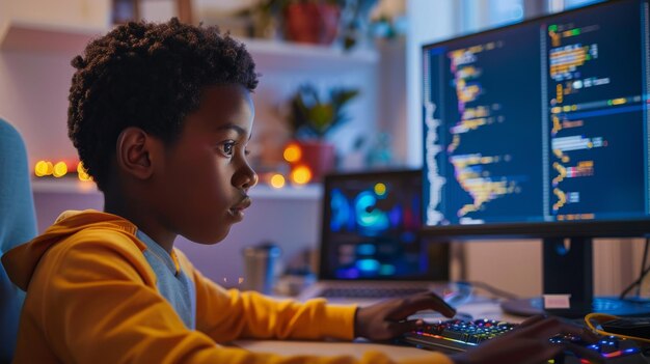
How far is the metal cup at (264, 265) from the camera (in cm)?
171.3
